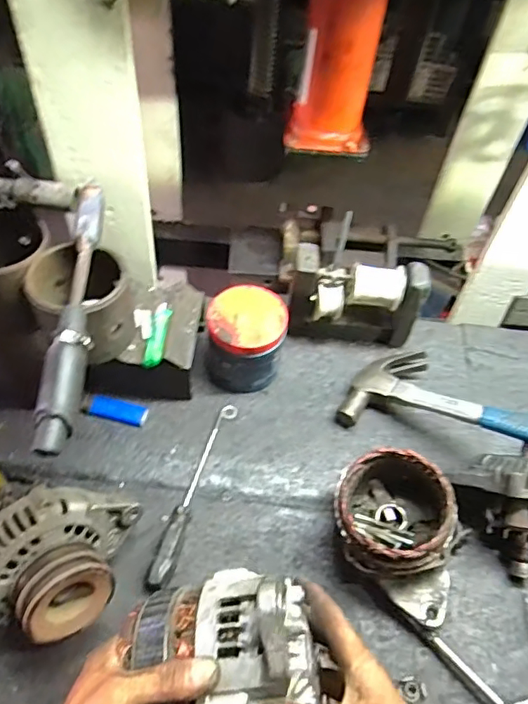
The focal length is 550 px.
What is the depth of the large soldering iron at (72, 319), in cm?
45.2
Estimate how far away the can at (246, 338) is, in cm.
66.9
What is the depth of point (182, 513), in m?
0.593
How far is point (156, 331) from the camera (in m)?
0.627
